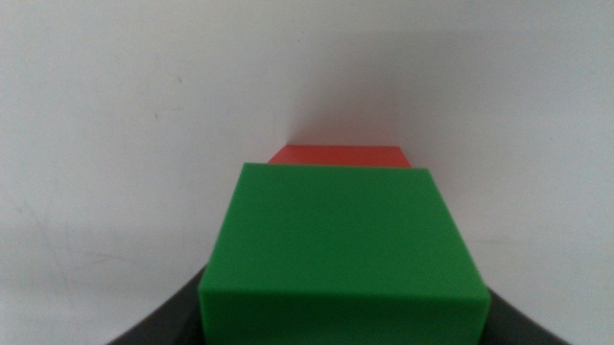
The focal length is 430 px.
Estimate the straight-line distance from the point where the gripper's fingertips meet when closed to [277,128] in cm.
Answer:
8.5

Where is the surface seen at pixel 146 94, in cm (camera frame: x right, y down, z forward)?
(-6.6, -3.4, 18.7)

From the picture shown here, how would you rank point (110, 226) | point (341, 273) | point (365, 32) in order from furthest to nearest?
point (110, 226), point (365, 32), point (341, 273)

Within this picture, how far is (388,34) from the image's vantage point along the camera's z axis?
0.17 meters

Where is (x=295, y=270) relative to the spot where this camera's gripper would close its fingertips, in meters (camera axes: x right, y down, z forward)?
(-0.008, -0.014, -0.036)

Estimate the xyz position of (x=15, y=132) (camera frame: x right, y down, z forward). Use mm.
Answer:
(-128, -19, 196)

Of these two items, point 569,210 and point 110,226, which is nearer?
point 569,210

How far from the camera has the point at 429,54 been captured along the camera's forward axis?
0.17m

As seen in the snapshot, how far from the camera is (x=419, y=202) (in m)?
0.11

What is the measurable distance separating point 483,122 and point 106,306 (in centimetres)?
19.1

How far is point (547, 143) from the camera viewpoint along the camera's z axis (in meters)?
0.18

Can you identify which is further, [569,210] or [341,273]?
[569,210]

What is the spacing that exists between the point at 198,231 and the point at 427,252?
0.428 feet

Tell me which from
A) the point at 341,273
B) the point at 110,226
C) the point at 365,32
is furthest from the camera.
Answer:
the point at 110,226

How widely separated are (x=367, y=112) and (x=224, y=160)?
0.214 feet

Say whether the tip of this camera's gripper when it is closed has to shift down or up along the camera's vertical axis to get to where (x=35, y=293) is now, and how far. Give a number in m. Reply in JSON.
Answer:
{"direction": "down", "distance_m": 0.026}

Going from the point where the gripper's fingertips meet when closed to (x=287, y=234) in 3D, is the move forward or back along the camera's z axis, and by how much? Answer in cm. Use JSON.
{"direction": "back", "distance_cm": 2.7}

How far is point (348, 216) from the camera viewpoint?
100 mm

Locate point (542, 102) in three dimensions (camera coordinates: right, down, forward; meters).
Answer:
(0.096, -0.029, 0.173)

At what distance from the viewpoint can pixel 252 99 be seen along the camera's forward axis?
183mm

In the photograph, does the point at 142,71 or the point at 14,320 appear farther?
the point at 14,320

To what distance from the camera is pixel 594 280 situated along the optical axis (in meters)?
0.19

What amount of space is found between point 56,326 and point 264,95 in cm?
15.5

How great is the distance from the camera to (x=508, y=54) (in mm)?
171

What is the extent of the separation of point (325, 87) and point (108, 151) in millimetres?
100

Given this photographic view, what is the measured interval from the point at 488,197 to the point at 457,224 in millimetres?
17

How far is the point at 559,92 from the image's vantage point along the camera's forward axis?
0.17 meters
